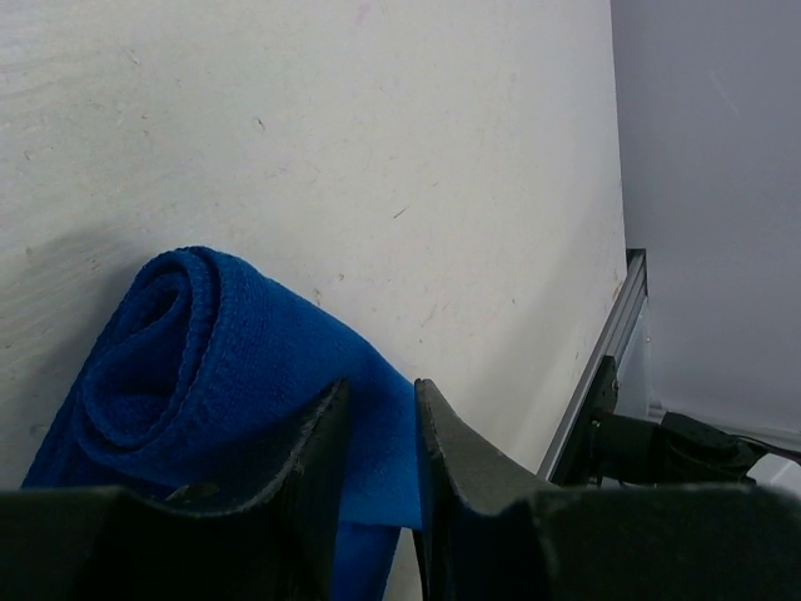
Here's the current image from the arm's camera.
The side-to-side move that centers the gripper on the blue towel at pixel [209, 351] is 34 millimetres to the left.
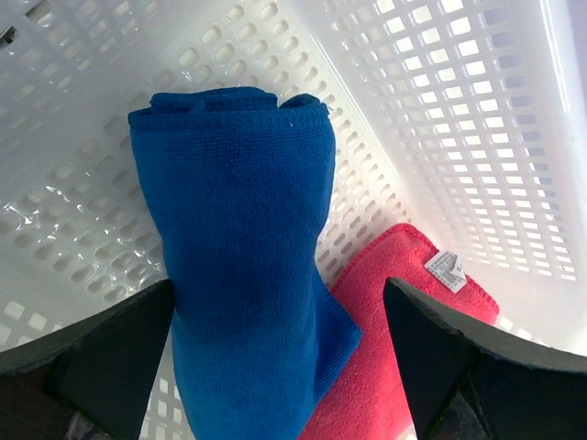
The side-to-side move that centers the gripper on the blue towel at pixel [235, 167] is 13 millimetres to the left.
